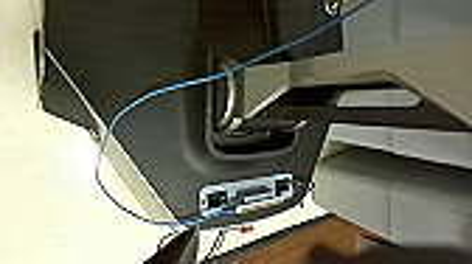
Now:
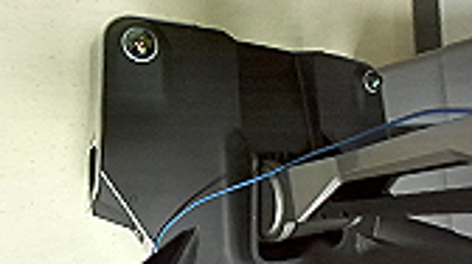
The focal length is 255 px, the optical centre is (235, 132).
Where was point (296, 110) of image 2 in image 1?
[257, 24]
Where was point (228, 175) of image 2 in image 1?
[184, 71]
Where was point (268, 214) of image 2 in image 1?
[221, 104]
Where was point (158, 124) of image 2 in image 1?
[109, 11]
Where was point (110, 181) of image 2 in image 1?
[58, 62]
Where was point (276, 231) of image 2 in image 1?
[229, 118]
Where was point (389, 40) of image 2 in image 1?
out of view
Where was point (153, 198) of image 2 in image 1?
[106, 84]
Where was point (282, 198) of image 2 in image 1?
[235, 87]
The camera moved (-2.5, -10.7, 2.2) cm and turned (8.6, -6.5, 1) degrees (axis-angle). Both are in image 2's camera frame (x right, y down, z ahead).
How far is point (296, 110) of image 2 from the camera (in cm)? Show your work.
Same point in image 1: (257, 24)
Lens distortion: small
Without the rotation = (257, 24) rotated by (-8.6, 6.5, -1) degrees = (283, 65)
Shift in y = 65 - 110 = -45 px
Pixels from centre = 65 - 132 = -67 px
Depth = (focal length × move down - pixels from centre × move ahead) / shift = (255 × (-10.7) - (-67) × 2.2) / (-45) = (-2728.5 - (-147.4)) / (-45) = -2581.1 / (-45) = 57.4 cm
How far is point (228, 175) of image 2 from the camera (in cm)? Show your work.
Same point in image 1: (184, 71)
Lens distortion: small
Without the rotation = (184, 71) rotated by (-8.6, 6.5, -1) degrees = (214, 112)
Shift in y = 112 - 175 = -63 px
Pixels from centre = 112 - 132 = -20 px
Depth = (focal length × move down - pixels from centre × move ahead) / shift = (255 × (-10.7) - (-20) × 2.2) / (-63) = (-2728.5 - (-44)) / (-63) = -2684.5 / (-63) = 42.6 cm
